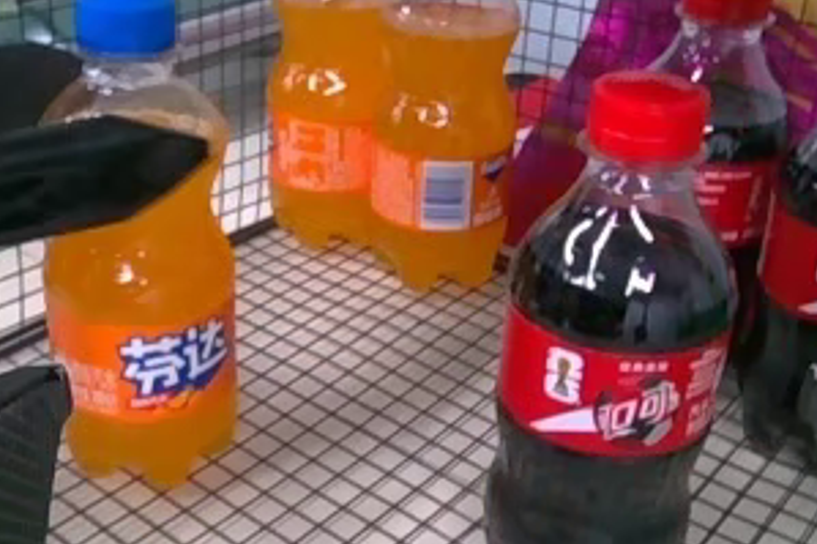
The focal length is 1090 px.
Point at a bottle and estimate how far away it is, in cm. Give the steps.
Pixel: (618, 280)
Opposite edges: (507, 331), (724, 355)
Apparent size = √((724 - 507)² + (355 - 331)²) = 218 px
Actual size ≈ 5.7 cm
Distance = focal length · actual size / apparent size = 1090 · 5.7 / 218 = 28.5 cm
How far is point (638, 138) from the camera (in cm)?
26.5
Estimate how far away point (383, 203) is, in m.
0.47
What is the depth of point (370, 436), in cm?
40.1
